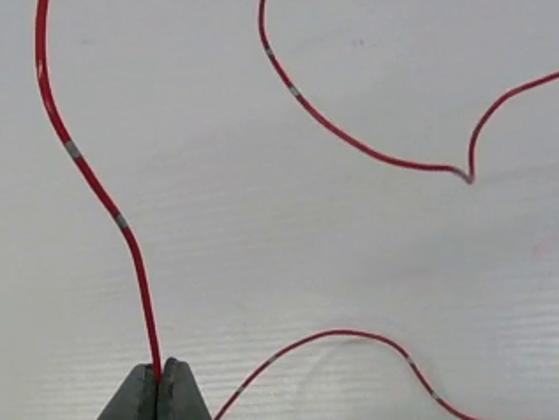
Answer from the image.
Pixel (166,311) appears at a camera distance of 0.267 m.
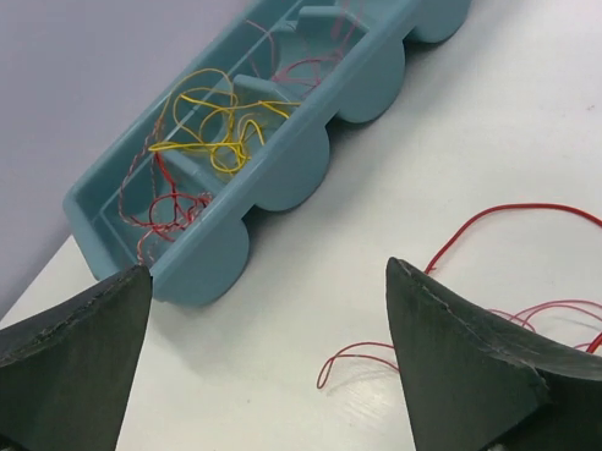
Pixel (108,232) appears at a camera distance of 0.536 m.
